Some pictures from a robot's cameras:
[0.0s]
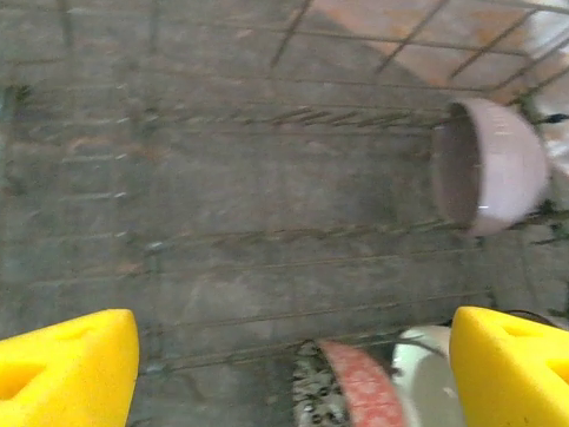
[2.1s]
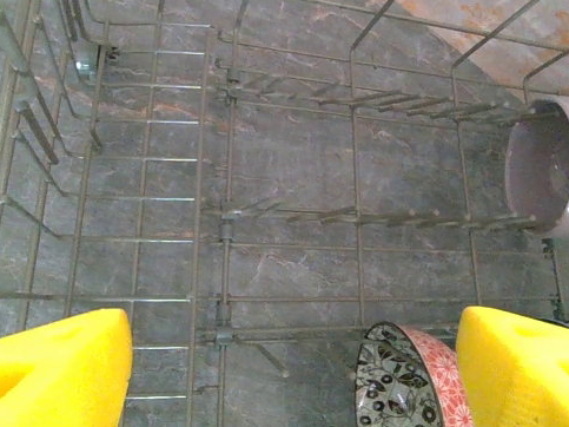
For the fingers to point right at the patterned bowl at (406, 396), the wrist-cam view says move down.
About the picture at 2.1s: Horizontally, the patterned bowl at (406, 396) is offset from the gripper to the right.
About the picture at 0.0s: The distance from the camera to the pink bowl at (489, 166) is 326 millimetres.
